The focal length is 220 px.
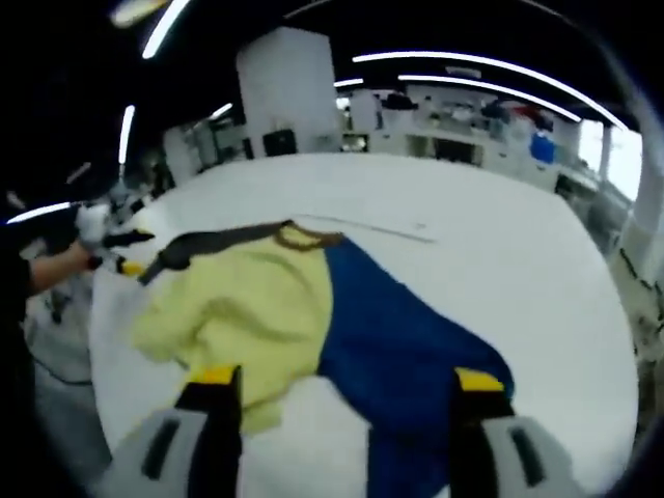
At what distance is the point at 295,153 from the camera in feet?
7.93

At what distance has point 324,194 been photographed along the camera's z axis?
52.3 cm

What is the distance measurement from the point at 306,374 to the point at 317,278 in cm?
13.0

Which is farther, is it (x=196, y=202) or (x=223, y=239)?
(x=196, y=202)

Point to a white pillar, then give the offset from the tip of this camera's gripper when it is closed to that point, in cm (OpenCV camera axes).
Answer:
[285, 93], offset (-69.4, -222.0, 183.6)

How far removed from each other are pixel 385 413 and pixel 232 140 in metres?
5.99

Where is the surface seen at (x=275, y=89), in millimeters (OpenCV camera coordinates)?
(-837, -2288, 1962)

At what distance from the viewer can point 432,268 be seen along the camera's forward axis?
277mm

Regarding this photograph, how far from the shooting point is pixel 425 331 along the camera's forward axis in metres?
0.20

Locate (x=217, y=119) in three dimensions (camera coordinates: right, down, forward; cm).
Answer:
(-328.9, -398.4, 404.9)

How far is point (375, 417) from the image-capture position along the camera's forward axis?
5.73 inches

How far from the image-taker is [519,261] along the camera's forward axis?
0.861ft

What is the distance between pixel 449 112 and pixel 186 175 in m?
6.88

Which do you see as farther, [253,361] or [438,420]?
[253,361]

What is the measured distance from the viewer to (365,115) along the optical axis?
1885 mm

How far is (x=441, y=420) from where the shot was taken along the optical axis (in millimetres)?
131

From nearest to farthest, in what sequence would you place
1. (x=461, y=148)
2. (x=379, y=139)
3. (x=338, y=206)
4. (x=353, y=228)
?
(x=353, y=228) → (x=338, y=206) → (x=379, y=139) → (x=461, y=148)

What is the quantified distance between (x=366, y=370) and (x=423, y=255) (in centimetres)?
19.0
